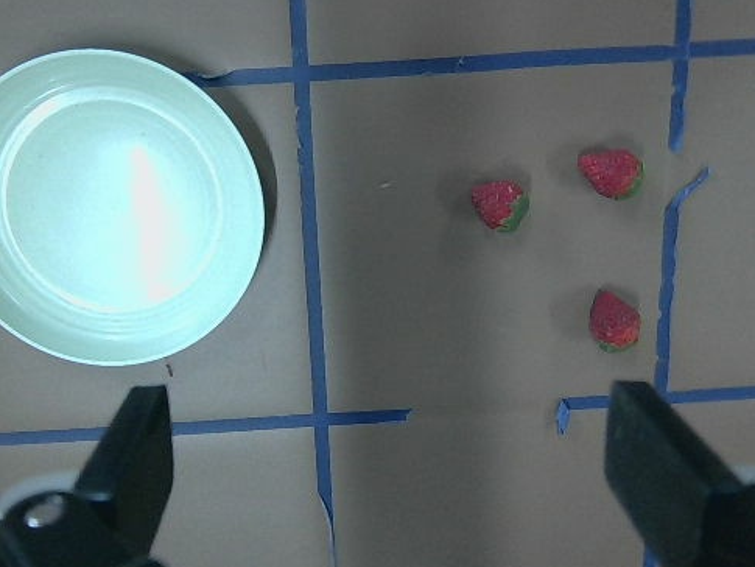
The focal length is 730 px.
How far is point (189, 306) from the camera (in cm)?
47.6
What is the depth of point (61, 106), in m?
0.447
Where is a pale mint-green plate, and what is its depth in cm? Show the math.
Location: (101, 206)
Endpoints: (102, 50), (102, 365)
Apparent size = 365 - 50 = 315 px
Real size: about 19.9 cm
Depth = focal length * real size / apparent size = 730 * 19.9 / 315 = 46.1 cm
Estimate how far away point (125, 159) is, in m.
0.458
